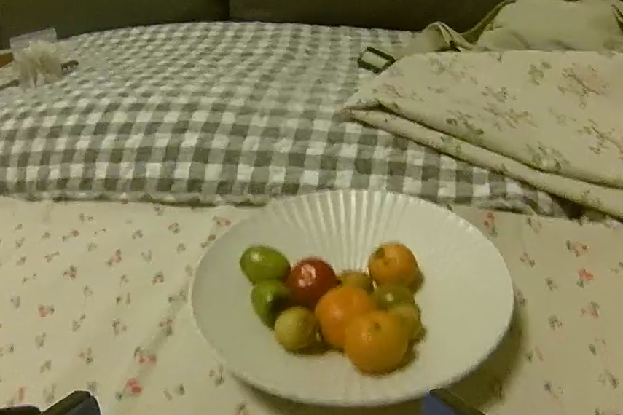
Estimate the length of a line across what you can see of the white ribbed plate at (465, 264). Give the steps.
Real size ≈ 21.1 cm
Edge pixels: (189, 299), (514, 299)
Size in pixels = 514 − 189 = 325 px
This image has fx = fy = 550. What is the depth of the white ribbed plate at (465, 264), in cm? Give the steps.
Distance = focal length × real size ÷ size in pixels = 550 × 21.1 ÷ 325 = 35.7 cm
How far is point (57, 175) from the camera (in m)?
0.553
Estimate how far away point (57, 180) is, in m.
0.552
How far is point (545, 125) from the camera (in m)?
0.483
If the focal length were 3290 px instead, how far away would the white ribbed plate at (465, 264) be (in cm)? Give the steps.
Distance = focal length × real size ÷ size in pixels = 3290 × 21.1 ÷ 325 = 213.6 cm
